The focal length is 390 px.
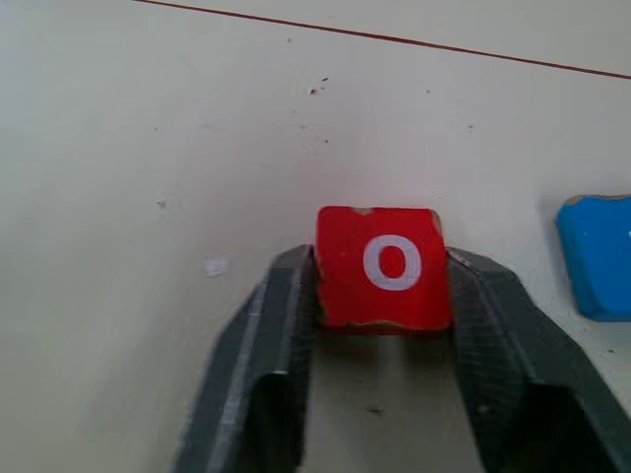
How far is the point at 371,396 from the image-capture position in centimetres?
9.2

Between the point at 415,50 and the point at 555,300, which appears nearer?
the point at 555,300

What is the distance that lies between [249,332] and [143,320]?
0.049 metres

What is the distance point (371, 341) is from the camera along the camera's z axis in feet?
0.325

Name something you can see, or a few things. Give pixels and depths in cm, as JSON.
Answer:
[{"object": "red block", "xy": [382, 267], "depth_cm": 9.6}]

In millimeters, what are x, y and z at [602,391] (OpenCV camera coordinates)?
(45, 24, 59)

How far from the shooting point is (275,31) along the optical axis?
15.8 centimetres

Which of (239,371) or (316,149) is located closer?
(239,371)

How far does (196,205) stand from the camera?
0.121 m

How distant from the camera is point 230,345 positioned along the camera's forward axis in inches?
2.64

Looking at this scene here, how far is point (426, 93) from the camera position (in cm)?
14.2

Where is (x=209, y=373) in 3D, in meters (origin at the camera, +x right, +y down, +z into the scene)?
(-0.016, 0.023, 0.063)

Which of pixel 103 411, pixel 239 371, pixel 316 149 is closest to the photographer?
pixel 239 371

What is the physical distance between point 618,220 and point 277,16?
0.467ft

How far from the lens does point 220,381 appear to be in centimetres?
6.2

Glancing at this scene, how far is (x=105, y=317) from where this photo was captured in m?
0.104

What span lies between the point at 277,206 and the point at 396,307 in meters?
0.049

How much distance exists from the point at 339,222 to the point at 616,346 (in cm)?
7.7
